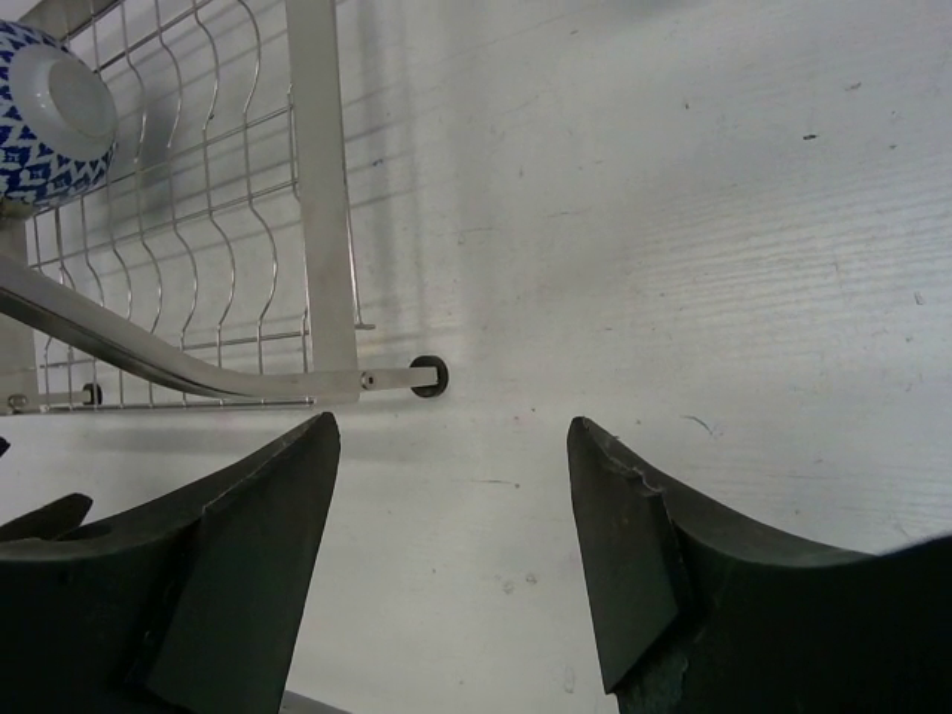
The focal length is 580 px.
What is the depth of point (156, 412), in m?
0.478
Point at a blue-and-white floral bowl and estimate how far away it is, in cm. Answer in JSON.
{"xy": [57, 110], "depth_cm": 35.6}
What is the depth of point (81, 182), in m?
0.388
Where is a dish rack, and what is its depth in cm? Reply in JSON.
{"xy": [210, 264], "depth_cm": 43.2}
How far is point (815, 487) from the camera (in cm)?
23.0
